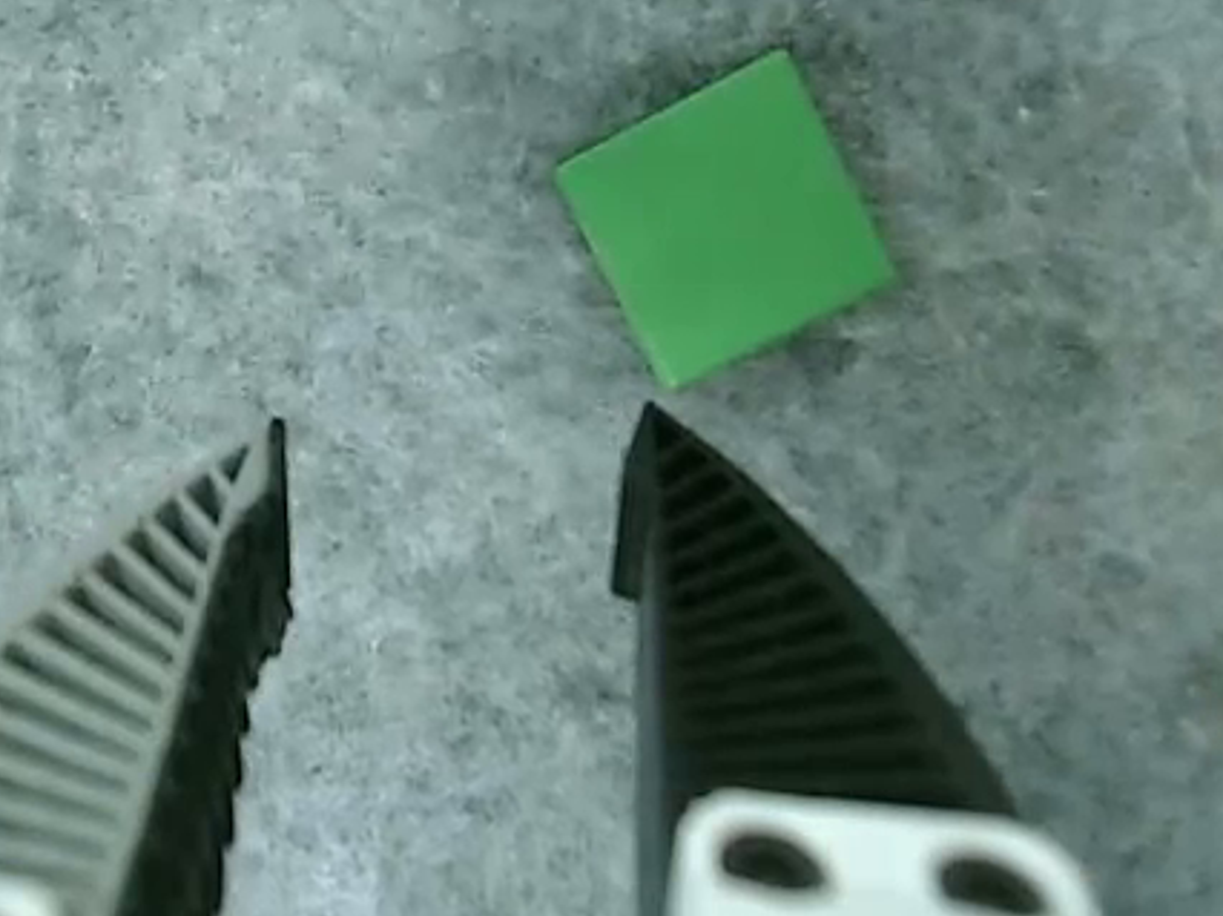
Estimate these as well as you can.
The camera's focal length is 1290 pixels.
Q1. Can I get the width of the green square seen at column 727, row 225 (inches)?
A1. About 1.4 in

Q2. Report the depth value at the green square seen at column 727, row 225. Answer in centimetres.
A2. About 17.9 cm

